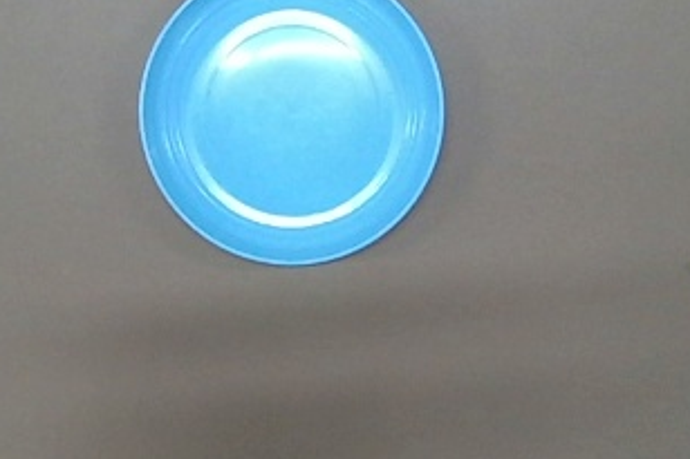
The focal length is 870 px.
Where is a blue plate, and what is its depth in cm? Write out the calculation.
Location: (292, 95)
Endpoints: (142, 113), (442, 113)
Size in the image = 442 - 142 = 300 px
Physical size ≈ 19.6 cm
Distance = focal length × physical size / size in the image = 870 × 19.6 / 300 = 56.8 cm
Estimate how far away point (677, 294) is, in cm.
59.5
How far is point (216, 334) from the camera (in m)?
0.610
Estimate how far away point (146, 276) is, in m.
0.606
